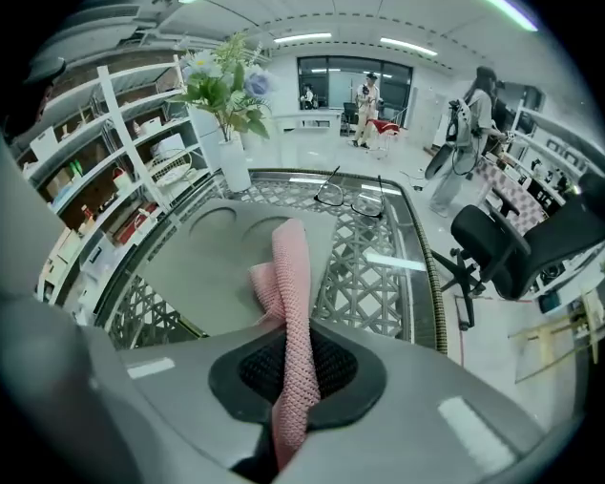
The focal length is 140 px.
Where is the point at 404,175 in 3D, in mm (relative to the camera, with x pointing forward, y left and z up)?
(1839, -1558, 1035)

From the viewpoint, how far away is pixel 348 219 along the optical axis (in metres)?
0.275

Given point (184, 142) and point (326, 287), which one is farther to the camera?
point (184, 142)

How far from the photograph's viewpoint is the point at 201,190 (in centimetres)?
40.1

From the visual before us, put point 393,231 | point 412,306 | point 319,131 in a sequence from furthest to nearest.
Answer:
1. point 319,131
2. point 393,231
3. point 412,306

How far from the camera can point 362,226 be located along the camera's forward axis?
0.259 meters

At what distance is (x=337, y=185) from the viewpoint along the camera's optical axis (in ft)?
1.154

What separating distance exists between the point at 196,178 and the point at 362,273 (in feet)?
8.340

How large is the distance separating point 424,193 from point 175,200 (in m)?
3.357

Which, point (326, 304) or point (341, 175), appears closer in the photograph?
point (326, 304)

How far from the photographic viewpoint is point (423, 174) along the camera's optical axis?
1.895m

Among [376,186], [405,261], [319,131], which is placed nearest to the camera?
[405,261]

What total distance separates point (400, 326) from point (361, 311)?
0.057m

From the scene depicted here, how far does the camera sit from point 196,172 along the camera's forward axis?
1.801 m

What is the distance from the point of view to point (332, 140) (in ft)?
3.518

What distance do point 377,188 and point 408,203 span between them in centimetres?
8.8

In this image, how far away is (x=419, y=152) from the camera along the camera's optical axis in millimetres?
2857

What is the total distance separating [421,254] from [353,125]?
4739 mm

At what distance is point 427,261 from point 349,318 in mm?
166

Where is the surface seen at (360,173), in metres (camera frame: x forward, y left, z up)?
(1.885, -0.828, 0.992)

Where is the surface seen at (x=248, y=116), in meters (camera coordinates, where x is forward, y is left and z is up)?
(0.195, 0.092, 0.215)

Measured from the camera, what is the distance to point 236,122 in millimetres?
202

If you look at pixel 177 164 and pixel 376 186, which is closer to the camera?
pixel 376 186
